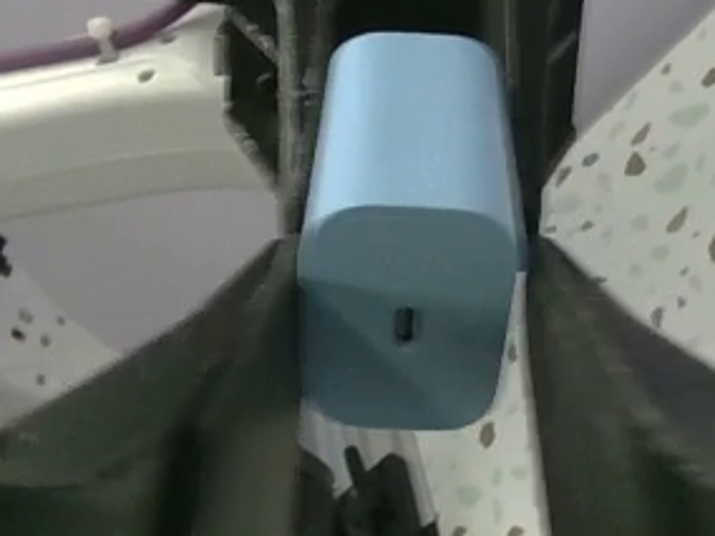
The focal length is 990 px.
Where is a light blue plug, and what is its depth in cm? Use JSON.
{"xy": [414, 237], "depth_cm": 12.1}
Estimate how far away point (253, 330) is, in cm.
10.3
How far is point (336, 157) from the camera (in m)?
0.129
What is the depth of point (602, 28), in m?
0.777
